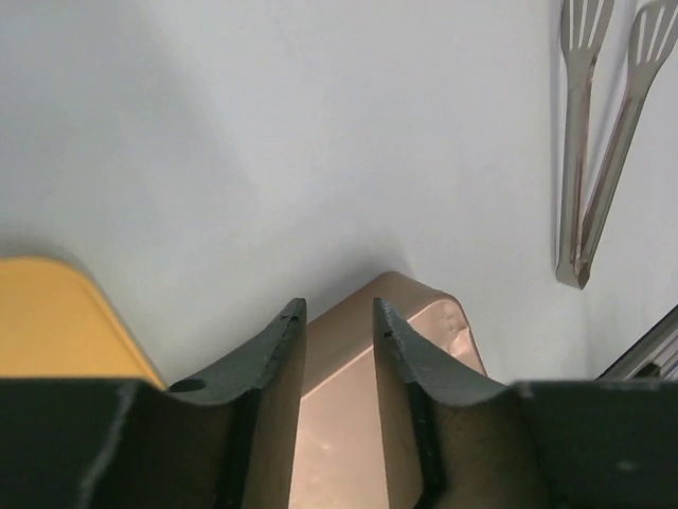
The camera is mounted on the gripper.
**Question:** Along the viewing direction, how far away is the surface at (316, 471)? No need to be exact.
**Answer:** Roughly 10 in.

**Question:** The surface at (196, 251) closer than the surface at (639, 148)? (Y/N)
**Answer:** Y

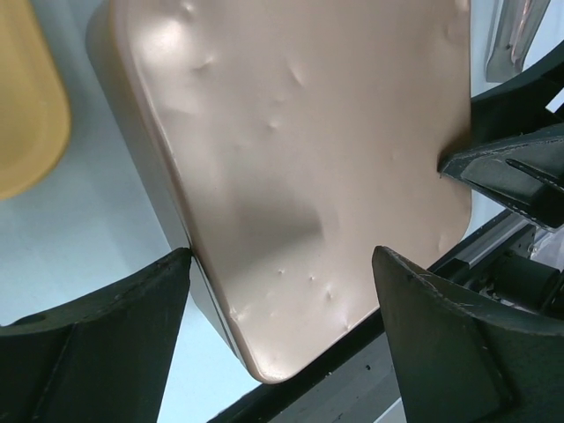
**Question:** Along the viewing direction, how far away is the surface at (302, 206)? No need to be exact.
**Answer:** Roughly 6 in.

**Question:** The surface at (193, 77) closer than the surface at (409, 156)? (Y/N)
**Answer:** Y

